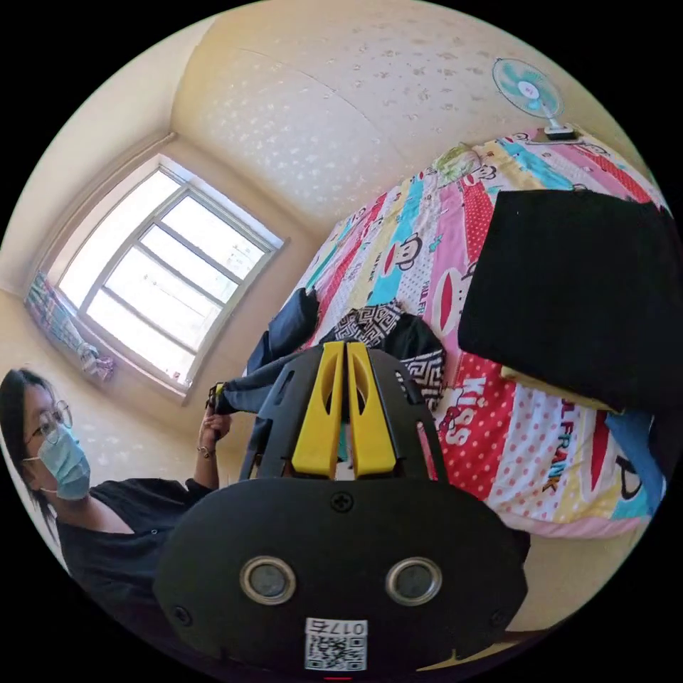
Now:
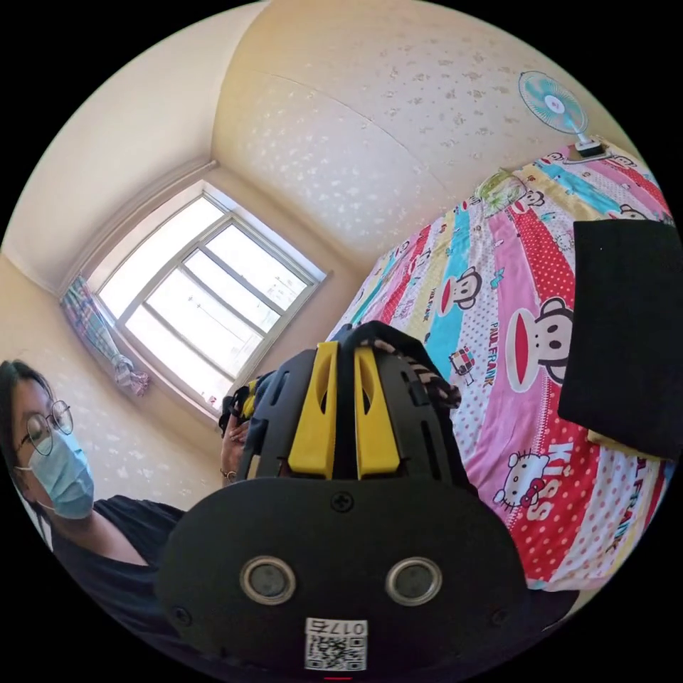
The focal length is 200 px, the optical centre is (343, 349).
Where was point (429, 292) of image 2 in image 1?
[376, 255]
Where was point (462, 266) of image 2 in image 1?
[408, 232]
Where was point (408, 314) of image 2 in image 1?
[356, 276]
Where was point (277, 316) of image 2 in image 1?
[236, 285]
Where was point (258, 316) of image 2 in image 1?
[217, 288]
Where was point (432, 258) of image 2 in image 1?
[383, 224]
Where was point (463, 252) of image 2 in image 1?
[411, 219]
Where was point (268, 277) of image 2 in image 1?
[226, 247]
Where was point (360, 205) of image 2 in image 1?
[318, 172]
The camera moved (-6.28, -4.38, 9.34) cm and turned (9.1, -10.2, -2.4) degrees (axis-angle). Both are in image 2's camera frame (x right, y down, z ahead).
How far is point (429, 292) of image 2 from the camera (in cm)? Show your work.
Match in image 1: (376, 255)
Lens distortion: too large to triangulate
Depth ≈ 98.6 cm
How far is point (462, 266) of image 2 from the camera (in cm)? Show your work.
Match in image 1: (408, 232)
Lens distortion: too large to triangulate
Depth ≈ 86.3 cm
